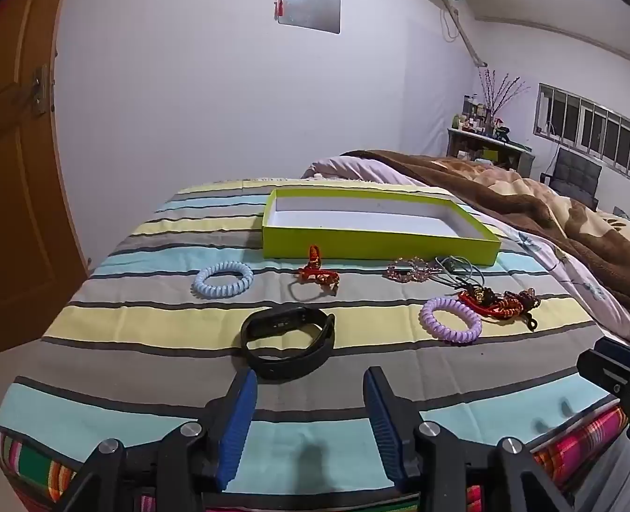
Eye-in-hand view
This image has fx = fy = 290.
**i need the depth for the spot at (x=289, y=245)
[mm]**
289 mm

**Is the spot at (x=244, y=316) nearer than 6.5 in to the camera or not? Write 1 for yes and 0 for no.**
0

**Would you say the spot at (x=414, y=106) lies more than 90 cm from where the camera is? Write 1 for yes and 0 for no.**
1

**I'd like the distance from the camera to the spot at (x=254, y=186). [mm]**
542 mm

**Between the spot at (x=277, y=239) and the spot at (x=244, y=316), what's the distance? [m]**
0.096 m

